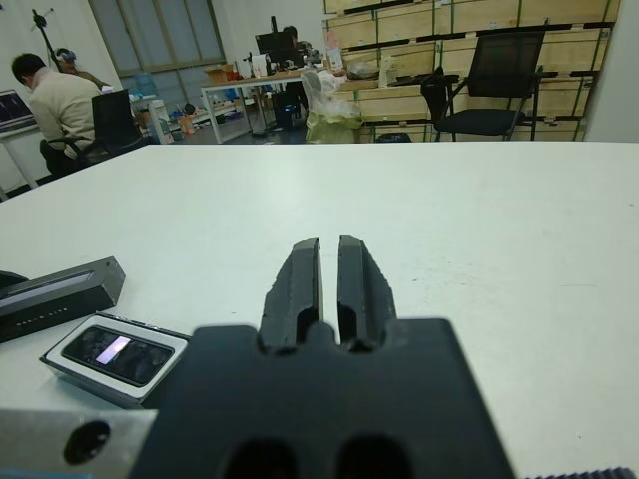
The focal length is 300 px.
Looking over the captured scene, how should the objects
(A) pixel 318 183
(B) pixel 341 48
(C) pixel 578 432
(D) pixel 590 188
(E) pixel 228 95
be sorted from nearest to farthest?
(C) pixel 578 432 → (D) pixel 590 188 → (A) pixel 318 183 → (B) pixel 341 48 → (E) pixel 228 95

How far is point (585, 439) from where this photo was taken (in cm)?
14.2

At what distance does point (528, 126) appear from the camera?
192.7 centimetres

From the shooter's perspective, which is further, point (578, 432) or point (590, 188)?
point (590, 188)

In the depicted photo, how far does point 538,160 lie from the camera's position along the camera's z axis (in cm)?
43.5

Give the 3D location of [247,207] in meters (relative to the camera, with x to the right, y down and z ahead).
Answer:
(-0.117, -0.070, 0.419)

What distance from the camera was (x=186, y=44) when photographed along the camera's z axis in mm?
4337

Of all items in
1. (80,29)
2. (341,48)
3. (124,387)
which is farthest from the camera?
(80,29)

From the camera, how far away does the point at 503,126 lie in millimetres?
1648

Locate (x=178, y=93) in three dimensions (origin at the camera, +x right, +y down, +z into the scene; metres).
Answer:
(-2.243, -2.415, 4.368)

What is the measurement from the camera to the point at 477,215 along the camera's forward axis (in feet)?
1.075

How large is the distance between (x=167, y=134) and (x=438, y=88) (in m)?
2.938

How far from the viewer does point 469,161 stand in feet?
1.510

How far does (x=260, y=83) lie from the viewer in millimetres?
3018

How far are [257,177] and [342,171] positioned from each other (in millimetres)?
151

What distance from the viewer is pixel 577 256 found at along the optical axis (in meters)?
0.253

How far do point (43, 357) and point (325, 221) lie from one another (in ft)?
0.897

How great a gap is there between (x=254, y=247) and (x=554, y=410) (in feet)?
0.918

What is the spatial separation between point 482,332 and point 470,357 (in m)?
0.024

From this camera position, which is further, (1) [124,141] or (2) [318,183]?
(1) [124,141]

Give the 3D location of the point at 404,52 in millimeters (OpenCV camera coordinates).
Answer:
(588, -1598, 2311)

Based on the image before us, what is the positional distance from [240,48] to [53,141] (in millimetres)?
3598

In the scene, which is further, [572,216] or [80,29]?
[80,29]
